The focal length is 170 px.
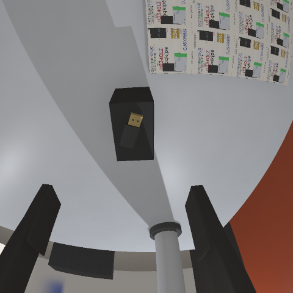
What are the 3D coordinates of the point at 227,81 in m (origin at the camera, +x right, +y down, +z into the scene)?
(0.118, -0.093, 0.209)

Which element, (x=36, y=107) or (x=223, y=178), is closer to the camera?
(x=36, y=107)

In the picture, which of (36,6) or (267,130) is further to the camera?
(267,130)

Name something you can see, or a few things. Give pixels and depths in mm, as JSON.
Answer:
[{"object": "book", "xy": [221, 38], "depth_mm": 165}, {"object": "box", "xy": [121, 115], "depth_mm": 166}]

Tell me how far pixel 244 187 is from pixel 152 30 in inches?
14.93

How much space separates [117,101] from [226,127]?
0.612 feet

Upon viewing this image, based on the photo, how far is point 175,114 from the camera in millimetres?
236

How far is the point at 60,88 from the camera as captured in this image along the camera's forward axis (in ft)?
0.657

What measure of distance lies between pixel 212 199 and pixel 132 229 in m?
0.226

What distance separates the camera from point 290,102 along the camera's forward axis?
0.744ft

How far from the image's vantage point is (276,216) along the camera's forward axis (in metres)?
0.417

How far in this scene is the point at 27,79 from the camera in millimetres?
184

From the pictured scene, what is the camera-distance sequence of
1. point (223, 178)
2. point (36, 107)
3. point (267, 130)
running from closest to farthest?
point (36, 107), point (267, 130), point (223, 178)

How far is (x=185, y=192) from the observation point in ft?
1.104

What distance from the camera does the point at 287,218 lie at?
0.363 metres

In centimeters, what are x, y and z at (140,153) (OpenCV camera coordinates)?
(-0.7, 0.8, 19.4)

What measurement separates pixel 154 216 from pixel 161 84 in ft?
1.007

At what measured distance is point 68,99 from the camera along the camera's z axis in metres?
0.211
